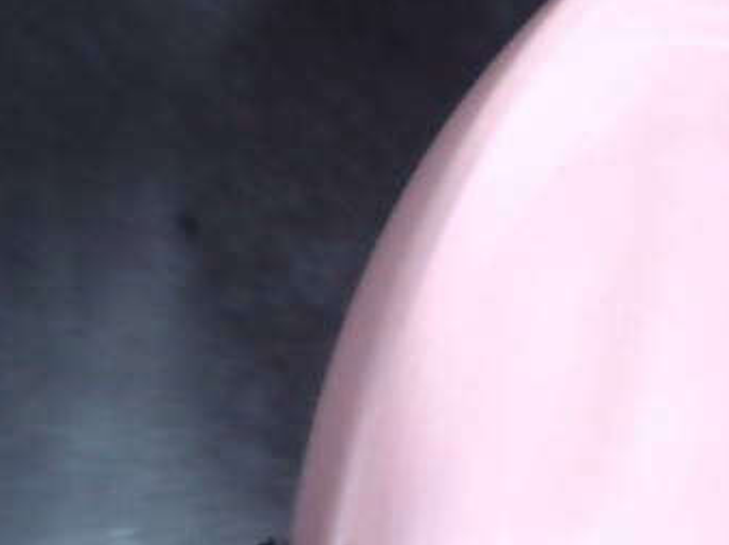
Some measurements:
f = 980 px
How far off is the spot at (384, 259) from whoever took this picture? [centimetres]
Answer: Roughly 13.6 cm
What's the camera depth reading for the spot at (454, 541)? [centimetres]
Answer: Roughly 15.6 cm
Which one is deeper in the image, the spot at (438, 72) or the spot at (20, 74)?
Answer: The spot at (438, 72)
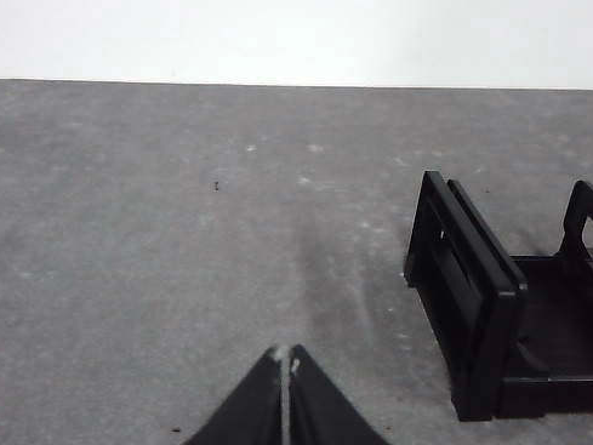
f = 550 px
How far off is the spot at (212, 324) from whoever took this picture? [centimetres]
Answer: Roughly 31.8 cm
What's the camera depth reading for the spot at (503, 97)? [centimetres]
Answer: Roughly 70.9 cm
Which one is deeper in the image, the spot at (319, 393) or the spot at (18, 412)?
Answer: The spot at (18, 412)
